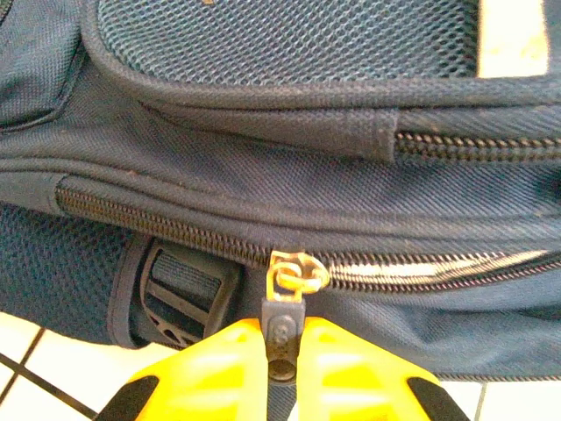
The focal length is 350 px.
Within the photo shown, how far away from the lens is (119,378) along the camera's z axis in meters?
0.16

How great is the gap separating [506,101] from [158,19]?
0.08 meters

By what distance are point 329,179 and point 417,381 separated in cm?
5.0

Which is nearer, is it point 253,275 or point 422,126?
point 422,126

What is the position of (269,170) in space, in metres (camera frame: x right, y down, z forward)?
(-0.002, -0.011, 0.092)

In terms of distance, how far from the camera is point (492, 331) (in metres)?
0.10

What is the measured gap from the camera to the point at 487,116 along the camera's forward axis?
0.235 feet

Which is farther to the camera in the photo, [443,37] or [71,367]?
[71,367]

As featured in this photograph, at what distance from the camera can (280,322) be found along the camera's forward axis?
83mm

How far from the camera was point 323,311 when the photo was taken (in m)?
0.10

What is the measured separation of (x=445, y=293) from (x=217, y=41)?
0.290 feet

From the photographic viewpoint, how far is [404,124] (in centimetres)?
7.4

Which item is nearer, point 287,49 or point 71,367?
point 287,49

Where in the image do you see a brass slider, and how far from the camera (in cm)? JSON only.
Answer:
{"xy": [295, 274], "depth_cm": 8.6}

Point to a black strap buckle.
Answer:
(180, 294)

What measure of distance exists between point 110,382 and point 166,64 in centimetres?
14.9

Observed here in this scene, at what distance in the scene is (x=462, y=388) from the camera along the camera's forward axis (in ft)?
0.47

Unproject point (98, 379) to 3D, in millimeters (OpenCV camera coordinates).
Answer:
(-85, 79, 163)

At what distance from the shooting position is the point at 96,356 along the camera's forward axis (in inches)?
6.54
